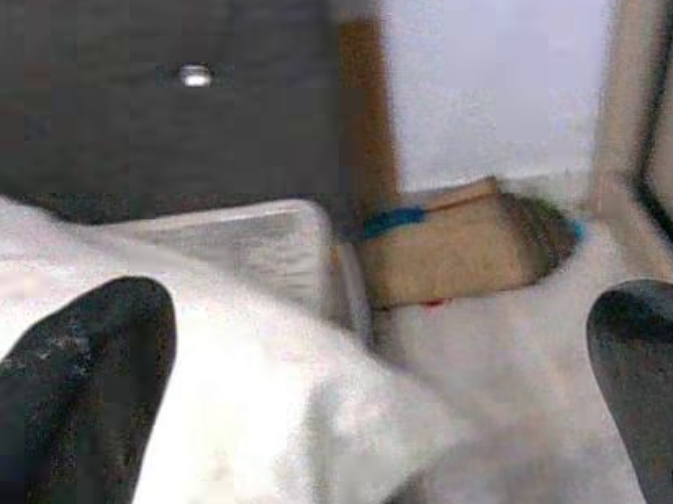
**Question:** I need to know if the point at (544, 277) is closer than 47 centimetres to the camera. Write 1 for yes and 0 for no.
**Answer:** 0

**Question:** Measure the straight-line distance from the point at (223, 310) to the point at (544, 277). Roughly is fine.
**Answer:** 85 centimetres

**Question:** Can you tell how much farther the camera is from the point at (256, 41) than from the point at (36, 382)? Roughly is fine.
**Answer:** 56 centimetres

